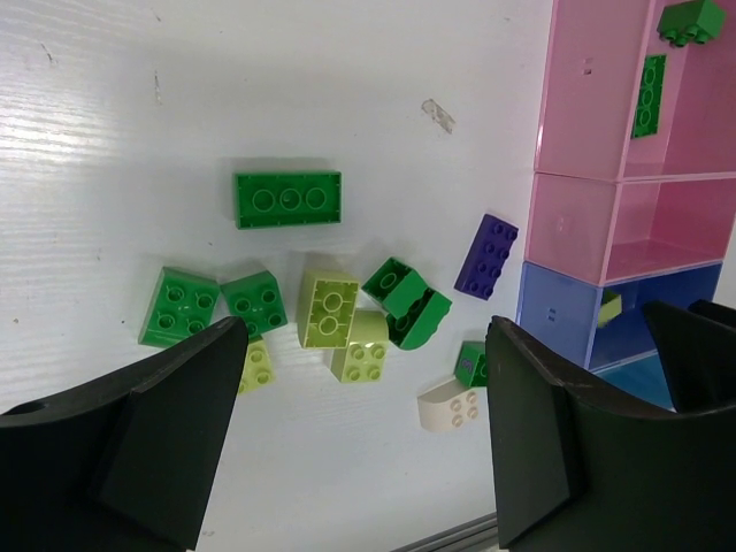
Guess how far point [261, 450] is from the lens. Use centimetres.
32.2 centimetres from the camera.
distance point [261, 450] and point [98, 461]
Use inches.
They're about 10.3 inches apart.
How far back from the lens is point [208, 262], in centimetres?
Its depth is about 26.7 centimetres.
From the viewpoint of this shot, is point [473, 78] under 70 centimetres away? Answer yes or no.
Yes
